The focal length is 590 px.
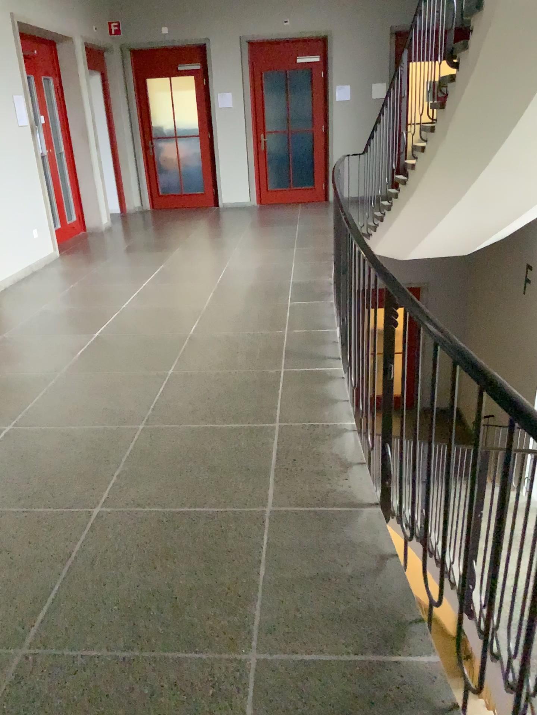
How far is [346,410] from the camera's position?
3059 millimetres

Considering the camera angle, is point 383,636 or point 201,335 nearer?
point 383,636

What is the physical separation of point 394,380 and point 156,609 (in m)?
1.05

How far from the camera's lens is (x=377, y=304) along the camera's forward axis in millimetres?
2385

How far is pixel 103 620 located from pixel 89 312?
10.6 ft

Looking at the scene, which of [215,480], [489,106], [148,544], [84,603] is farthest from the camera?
[489,106]

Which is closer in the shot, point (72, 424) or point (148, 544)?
point (148, 544)

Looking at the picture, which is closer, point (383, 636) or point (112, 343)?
point (383, 636)

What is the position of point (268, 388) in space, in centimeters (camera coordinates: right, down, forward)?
(1, 22, 334)

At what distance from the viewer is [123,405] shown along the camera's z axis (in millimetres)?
3213

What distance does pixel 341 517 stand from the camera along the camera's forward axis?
2.26m

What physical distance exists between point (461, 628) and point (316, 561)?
1.97 feet

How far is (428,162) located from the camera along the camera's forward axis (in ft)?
15.0

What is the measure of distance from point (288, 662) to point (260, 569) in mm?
380

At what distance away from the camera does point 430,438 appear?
6.00 feet

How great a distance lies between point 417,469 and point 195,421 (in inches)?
54.4

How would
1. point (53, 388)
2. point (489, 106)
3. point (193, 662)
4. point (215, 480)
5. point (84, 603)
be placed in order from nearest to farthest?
1. point (193, 662)
2. point (84, 603)
3. point (215, 480)
4. point (53, 388)
5. point (489, 106)

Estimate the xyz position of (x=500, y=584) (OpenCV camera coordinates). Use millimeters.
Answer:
(811, 815, 2066)

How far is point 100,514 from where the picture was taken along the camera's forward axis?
2.33 m

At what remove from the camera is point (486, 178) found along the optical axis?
450 centimetres

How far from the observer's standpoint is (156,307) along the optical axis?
15.6ft

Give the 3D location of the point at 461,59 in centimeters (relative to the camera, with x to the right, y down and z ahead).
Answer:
(118, -177, 360)

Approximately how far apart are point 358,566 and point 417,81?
4.08 metres
